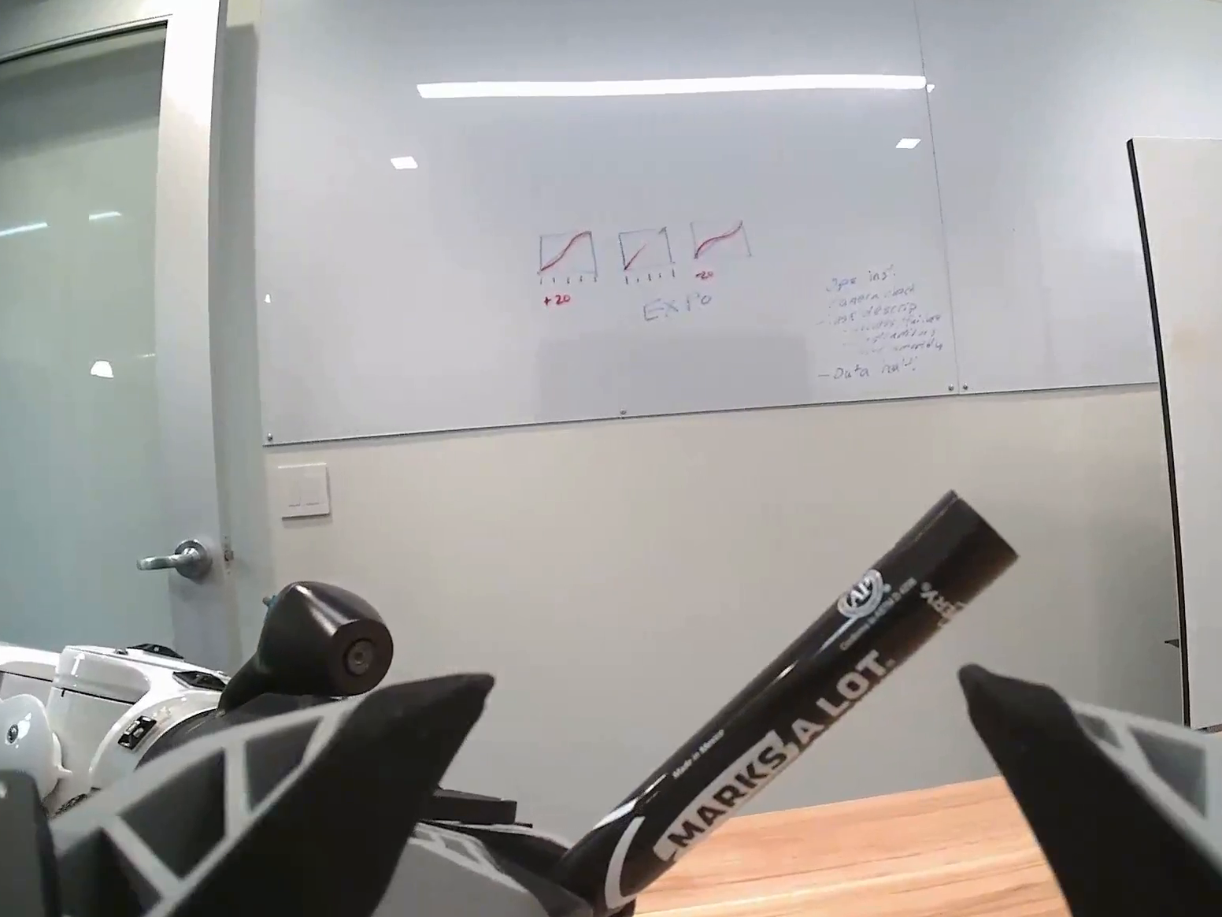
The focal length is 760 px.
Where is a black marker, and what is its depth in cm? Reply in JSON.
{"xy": [952, 552], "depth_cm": 14.4}
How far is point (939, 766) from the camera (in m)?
1.947
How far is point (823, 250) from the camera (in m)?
1.960
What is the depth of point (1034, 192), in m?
2.032
